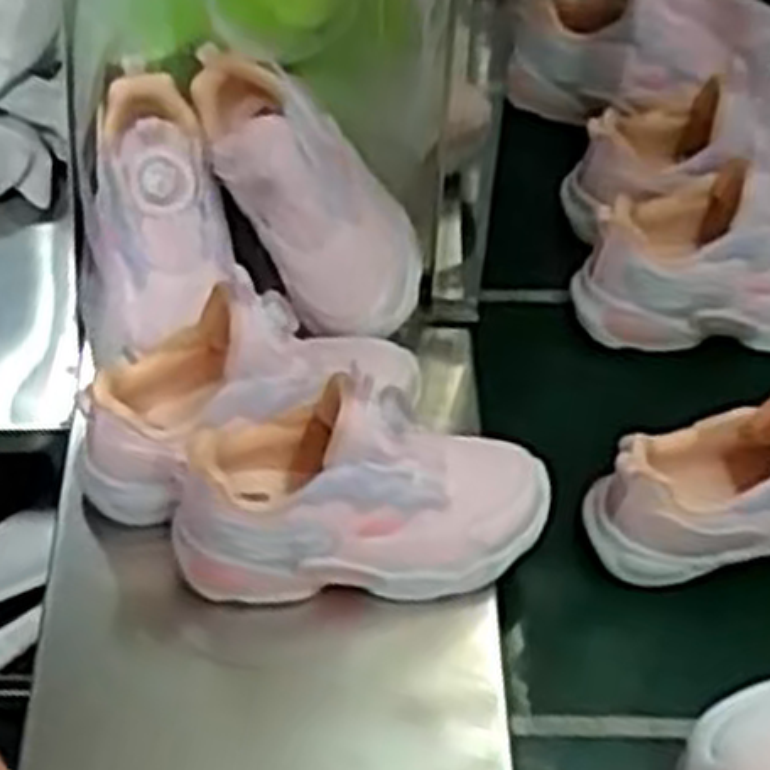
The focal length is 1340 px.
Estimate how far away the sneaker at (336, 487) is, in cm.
68.8
